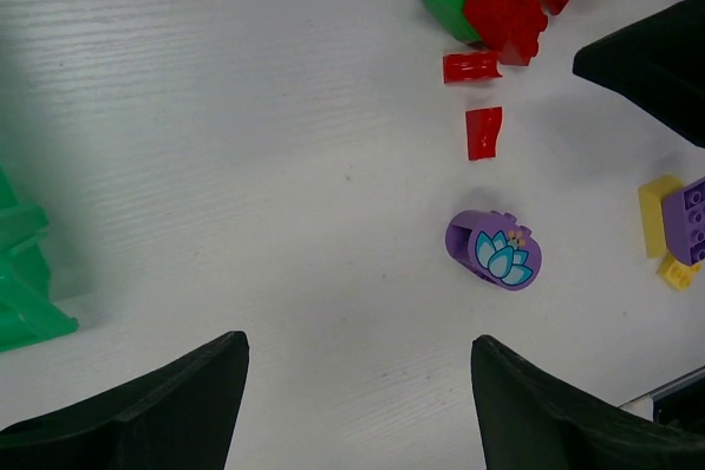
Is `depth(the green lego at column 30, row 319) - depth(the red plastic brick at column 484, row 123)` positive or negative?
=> negative
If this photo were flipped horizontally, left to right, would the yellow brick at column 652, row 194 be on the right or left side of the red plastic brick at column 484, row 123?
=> left
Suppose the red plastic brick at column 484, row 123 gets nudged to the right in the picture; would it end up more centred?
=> no
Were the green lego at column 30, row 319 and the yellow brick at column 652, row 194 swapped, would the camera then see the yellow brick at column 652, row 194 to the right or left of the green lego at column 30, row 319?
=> left
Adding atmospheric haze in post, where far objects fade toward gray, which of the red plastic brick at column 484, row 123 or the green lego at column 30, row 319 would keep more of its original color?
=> the green lego
